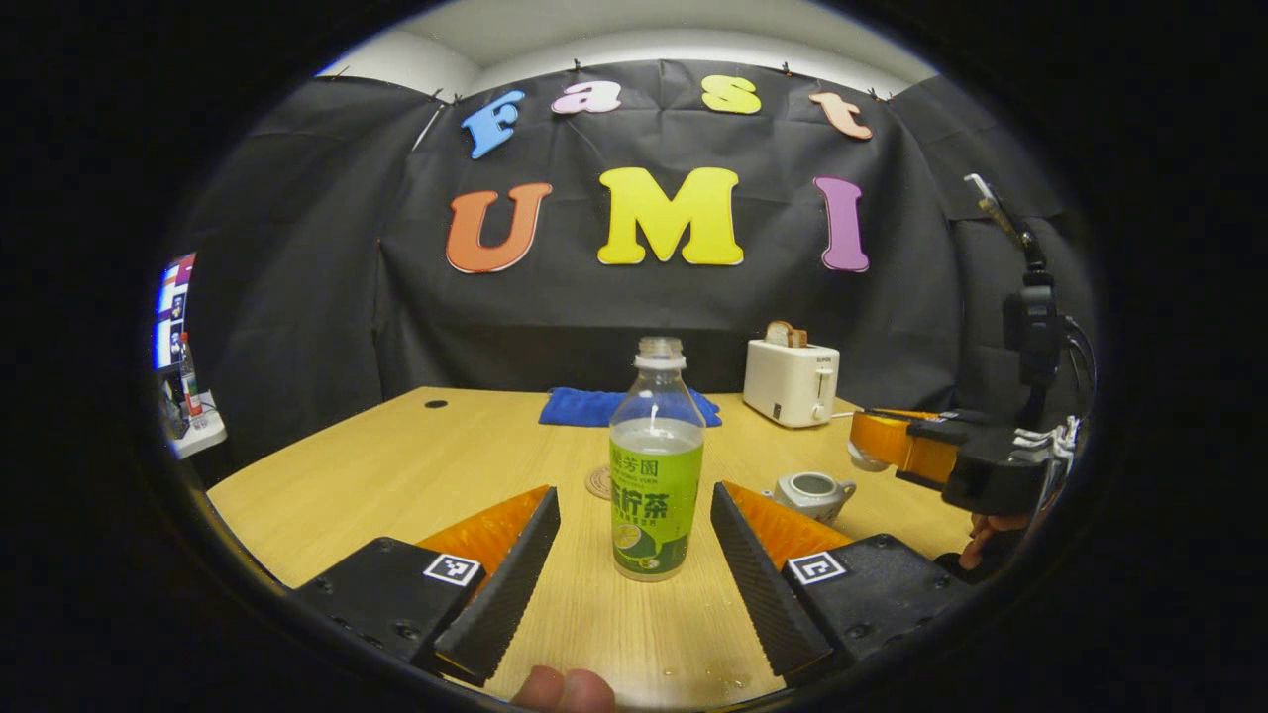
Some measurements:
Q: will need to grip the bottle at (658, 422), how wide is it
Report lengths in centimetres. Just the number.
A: 4.9
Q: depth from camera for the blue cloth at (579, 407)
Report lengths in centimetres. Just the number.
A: 57.2
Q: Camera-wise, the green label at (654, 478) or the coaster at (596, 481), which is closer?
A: green label
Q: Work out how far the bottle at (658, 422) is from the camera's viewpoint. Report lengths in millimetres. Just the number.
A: 156
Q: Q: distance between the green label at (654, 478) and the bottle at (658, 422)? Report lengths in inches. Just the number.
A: 1.3
